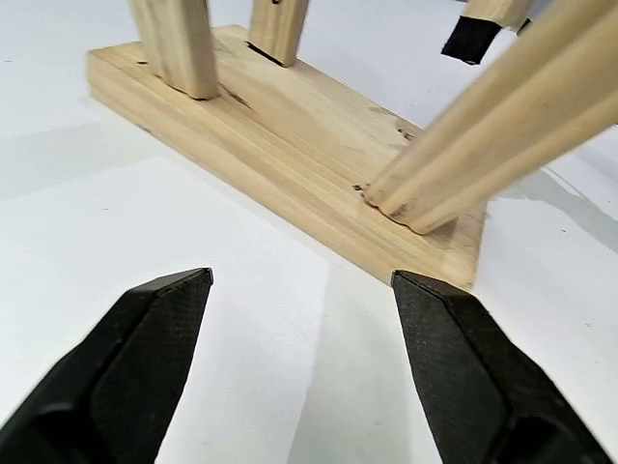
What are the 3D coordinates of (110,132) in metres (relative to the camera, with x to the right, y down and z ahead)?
(-0.112, -0.068, 0.166)

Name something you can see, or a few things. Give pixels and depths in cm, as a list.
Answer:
- seat board [290,145]: 16.9 cm

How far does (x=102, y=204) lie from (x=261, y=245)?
0.07m

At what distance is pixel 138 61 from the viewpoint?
0.17 meters

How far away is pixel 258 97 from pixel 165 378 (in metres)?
0.18

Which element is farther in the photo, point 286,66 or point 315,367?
point 286,66

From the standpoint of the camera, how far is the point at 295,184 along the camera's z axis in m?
0.15

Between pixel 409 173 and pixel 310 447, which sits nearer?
pixel 310 447

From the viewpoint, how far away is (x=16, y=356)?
9.4 cm

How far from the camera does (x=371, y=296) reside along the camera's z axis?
15.3 centimetres

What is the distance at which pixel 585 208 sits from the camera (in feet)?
0.96

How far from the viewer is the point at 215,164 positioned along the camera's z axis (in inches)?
6.49

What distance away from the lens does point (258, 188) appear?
0.16m

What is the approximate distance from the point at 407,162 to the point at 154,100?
13.8 cm

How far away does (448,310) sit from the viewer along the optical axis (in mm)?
67

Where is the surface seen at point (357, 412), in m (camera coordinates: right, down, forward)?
(0.019, 0.062, 0.115)

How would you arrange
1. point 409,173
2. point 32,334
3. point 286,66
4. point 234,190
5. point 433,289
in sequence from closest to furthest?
point 433,289, point 32,334, point 409,173, point 234,190, point 286,66

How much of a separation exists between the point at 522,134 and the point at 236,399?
0.449 ft
